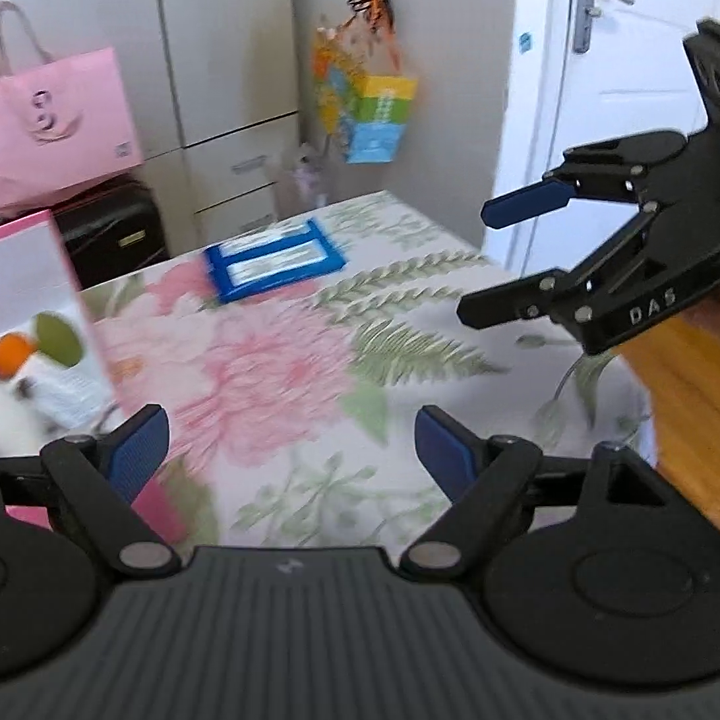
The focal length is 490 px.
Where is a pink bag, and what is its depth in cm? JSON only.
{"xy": [51, 130], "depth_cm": 81.2}
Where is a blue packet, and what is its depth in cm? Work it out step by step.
Pixel: (289, 252)
Edge pixels: (211, 276), (330, 241)
Size in the image = sqrt((330 - 211)^2 + (276 - 241)^2) = 124 px
Actual size: about 12.3 cm
Depth = focal length * actual size / size in the image = 490 * 12.3 / 124 = 48.6 cm
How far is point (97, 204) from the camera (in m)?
0.898
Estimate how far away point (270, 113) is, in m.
1.222
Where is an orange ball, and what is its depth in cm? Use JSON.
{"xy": [15, 347], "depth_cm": 37.0}
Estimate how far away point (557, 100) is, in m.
0.736
